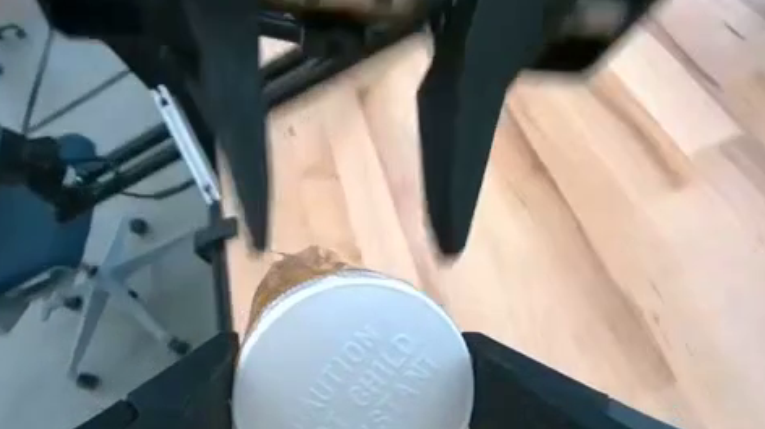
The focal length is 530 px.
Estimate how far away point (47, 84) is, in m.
3.284
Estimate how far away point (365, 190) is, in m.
0.556
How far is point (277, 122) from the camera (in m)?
0.680
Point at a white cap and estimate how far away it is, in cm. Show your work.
Location: (354, 387)
Endpoints: (234, 391), (472, 391)
Apparent size = 472 - 234 = 238 px
Actual size: about 4.2 cm
Distance = focal length * actual size / apparent size = 530 * 4.2 / 238 = 9.4 cm
